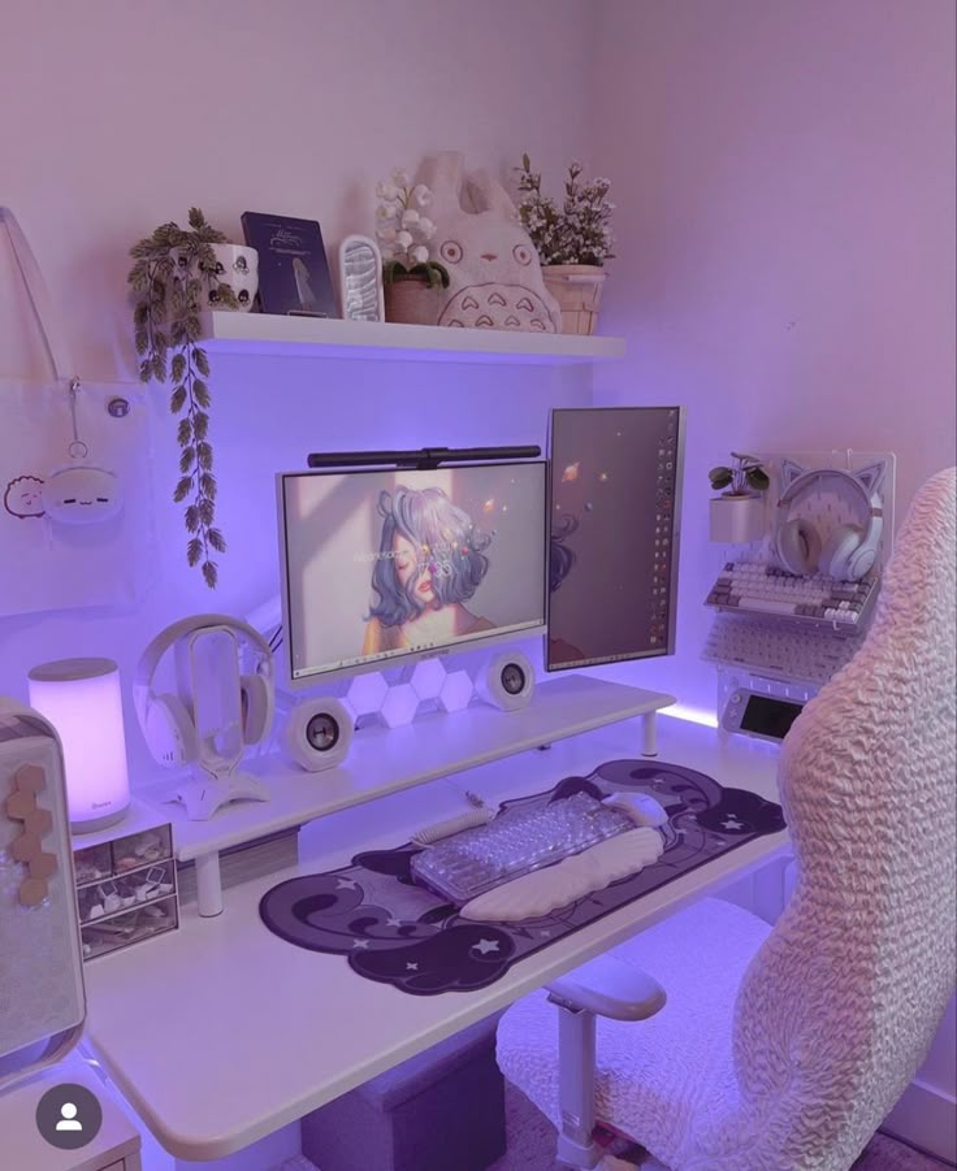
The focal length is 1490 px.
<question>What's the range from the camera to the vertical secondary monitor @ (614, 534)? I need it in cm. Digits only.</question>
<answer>273</answer>
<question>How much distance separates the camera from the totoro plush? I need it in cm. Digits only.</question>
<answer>263</answer>
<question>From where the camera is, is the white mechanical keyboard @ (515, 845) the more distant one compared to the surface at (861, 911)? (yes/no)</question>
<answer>yes</answer>
